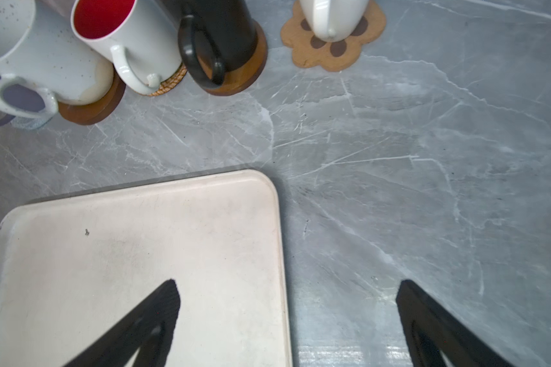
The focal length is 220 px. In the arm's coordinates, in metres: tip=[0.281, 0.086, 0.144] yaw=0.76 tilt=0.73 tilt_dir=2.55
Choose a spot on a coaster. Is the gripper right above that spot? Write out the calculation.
Coaster: pixel (323, 61)
Spot straight below the gripper: (318, 256)
Error right in the picture ≈ 0.012 m
Error up in the picture ≈ 0.209 m
Picture right, in the arm's axes = (cos(yaw), sin(yaw)) = (cos(0.76), sin(0.76)) = (0.725, 0.689)
Picture up, in the arm's axes = (-sin(yaw), cos(yaw)) = (-0.689, 0.725)
Move = error right × picture right + error up × picture up = 0.012 × (0.725, 0.689) + 0.209 × (-0.689, 0.725) = (-0.135, 0.160) m
Goal = tip + move = (0.281, 0.086) + (-0.135, 0.160) = (0.146, 0.246) m
Distance to move = √((-0.135)² + 0.160²) = 0.209 m
Lined up (within 0.02 m)? 0.209 ≥ 0.02, so no
